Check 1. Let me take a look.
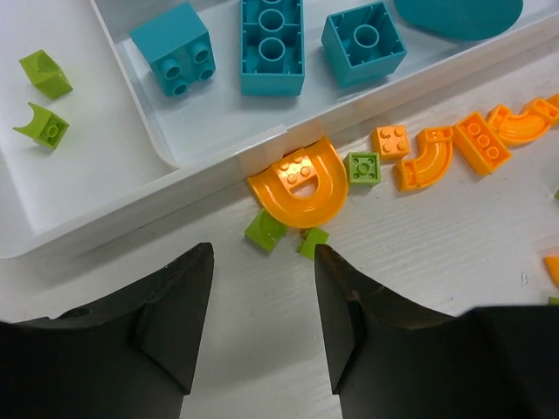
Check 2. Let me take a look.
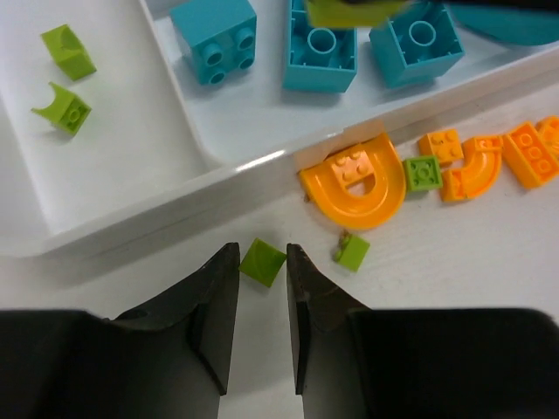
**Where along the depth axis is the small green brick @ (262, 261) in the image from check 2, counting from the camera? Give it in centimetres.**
15.0 centimeters

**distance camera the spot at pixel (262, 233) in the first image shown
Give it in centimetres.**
17.1 centimeters

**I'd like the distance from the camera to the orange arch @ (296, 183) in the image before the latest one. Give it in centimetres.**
17.5 centimeters

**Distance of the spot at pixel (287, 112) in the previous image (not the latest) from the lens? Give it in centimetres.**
18.5 centimeters

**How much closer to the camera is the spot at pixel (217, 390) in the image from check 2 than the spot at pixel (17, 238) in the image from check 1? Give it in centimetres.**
6.3 centimeters

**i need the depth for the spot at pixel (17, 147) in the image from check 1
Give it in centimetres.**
17.7 centimeters

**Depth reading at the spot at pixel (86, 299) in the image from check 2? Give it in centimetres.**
15.4 centimeters

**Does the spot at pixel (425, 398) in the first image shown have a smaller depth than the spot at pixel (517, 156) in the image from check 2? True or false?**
True

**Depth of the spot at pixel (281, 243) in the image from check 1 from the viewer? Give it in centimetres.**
17.9 centimeters

